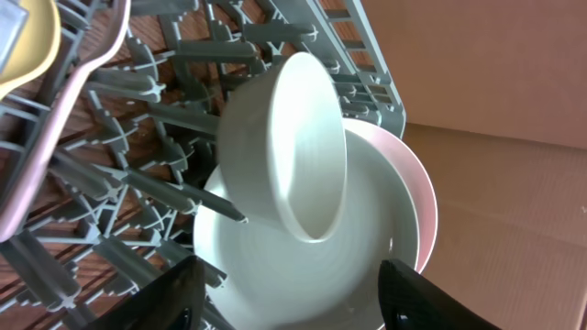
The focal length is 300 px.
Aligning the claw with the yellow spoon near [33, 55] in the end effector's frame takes 12.8 cm left and 5.9 cm up.
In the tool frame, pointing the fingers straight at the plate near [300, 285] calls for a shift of 0.7 cm right and 12.6 cm down.
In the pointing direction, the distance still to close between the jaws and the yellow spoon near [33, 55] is 8.2 cm.
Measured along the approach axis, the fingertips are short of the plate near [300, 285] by 11.3 cm.
